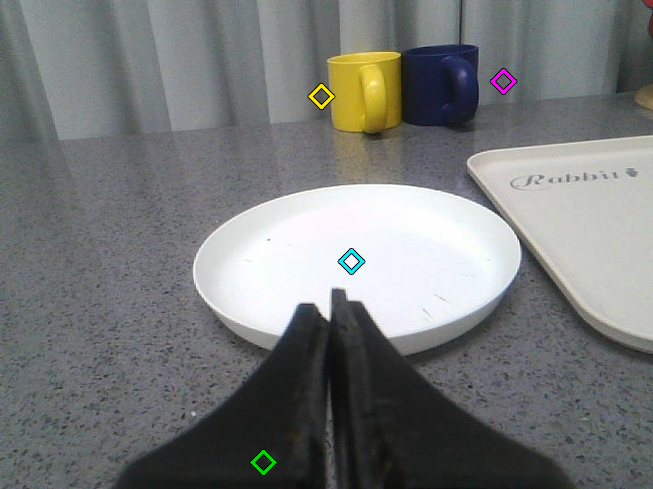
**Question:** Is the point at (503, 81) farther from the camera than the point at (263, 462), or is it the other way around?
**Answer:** point at (503, 81)

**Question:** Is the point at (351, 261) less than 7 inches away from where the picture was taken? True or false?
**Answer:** false

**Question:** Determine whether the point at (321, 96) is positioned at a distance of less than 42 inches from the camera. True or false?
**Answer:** true

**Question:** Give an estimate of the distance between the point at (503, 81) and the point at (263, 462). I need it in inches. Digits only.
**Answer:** 26.6

